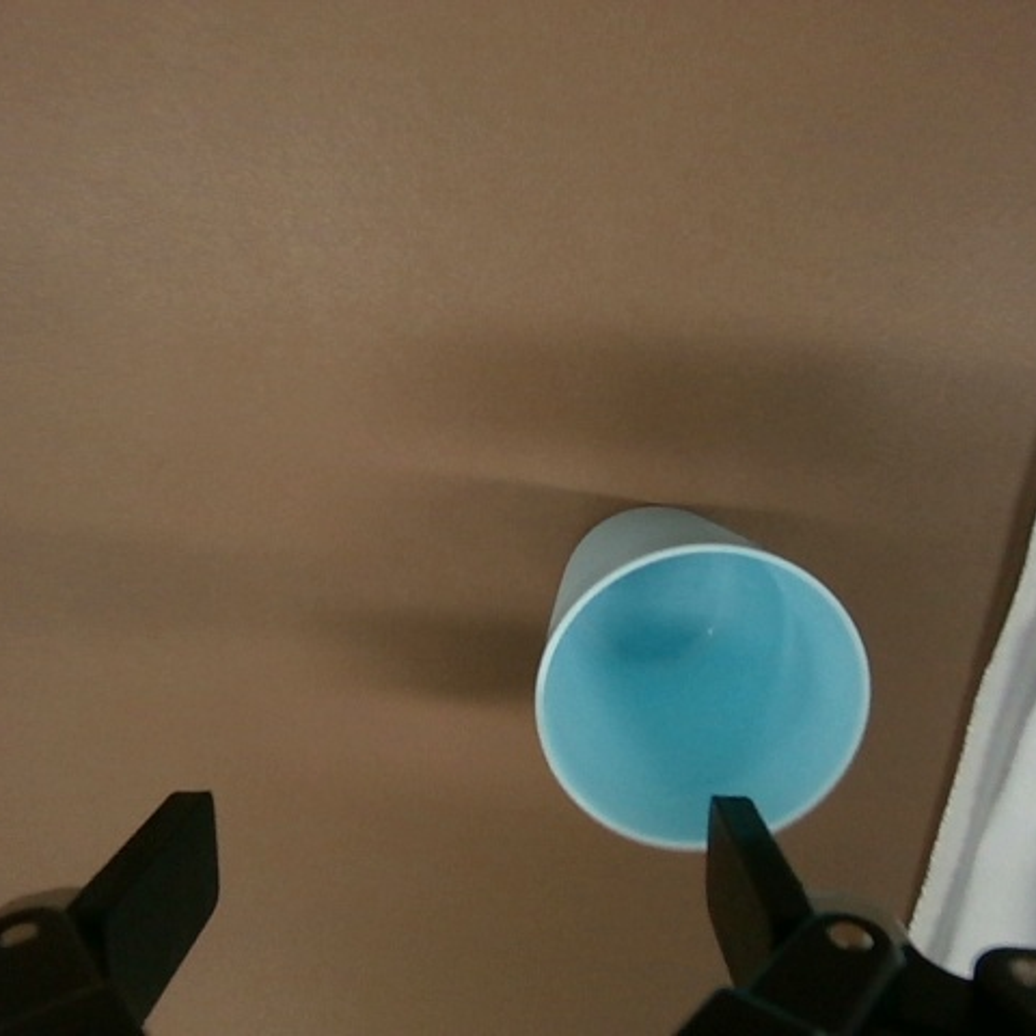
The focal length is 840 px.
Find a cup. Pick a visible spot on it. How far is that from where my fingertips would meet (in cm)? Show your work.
Where the fingertips would meet: at (461, 843), depth: about 16.4 cm
Cup: at (702, 674), depth: about 26.4 cm
Forward = object depth - fingertip depth = 26.4 - 16.4 = 10.0 cm
Right of the fingertips: about 7.0 cm
Down from the fingertips: about -1.6 cm
Distance = sqrt(forward^2 + right^2 + down^2) = sqrt(10.0^2 + 7.0^2 + (-1.6)^2) = 12.3 cm
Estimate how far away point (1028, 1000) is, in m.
0.090
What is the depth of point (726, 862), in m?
0.136
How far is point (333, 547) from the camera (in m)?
0.265
